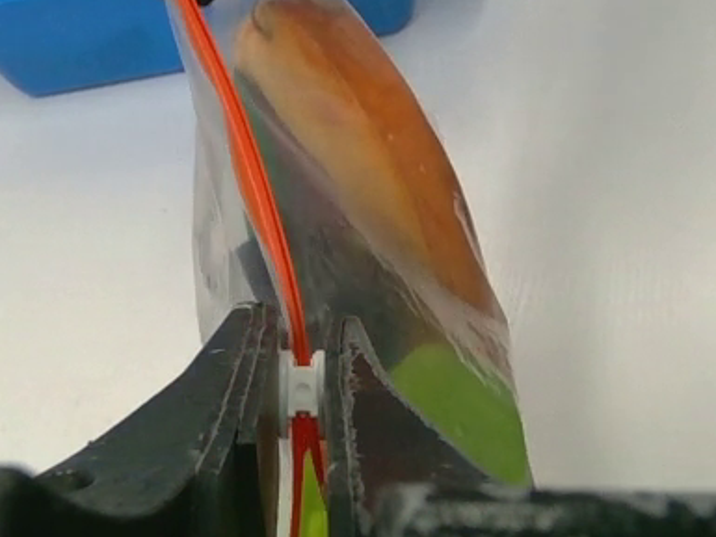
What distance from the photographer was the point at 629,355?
0.43 meters

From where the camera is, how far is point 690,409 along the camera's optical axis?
1.346ft

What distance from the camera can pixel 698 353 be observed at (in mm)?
424

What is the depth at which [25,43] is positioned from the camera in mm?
575

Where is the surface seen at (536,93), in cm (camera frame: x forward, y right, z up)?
(53.6, 11.8, 11.6)

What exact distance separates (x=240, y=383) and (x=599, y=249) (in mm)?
393

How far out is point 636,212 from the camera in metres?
0.47

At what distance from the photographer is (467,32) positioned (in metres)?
0.58

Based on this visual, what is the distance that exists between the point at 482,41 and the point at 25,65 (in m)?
0.34

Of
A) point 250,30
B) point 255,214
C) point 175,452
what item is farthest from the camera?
point 250,30

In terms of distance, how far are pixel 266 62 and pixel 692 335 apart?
1.042 feet

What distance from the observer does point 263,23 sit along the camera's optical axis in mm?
201

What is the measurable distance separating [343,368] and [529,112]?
17.67 inches

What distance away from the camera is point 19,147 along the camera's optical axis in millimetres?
622

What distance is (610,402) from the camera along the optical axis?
42.1 cm

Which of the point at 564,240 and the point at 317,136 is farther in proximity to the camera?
the point at 564,240

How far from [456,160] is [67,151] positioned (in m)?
0.30

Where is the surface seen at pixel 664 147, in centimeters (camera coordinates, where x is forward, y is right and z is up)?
(49.3, 18.6, 7.4)

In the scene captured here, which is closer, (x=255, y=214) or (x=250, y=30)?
(x=255, y=214)

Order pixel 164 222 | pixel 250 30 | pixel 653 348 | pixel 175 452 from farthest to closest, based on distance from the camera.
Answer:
pixel 164 222, pixel 653 348, pixel 250 30, pixel 175 452

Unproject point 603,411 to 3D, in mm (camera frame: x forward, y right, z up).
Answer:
(420, 125, -73)

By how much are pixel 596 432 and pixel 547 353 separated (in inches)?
1.92

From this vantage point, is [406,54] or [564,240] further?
[406,54]
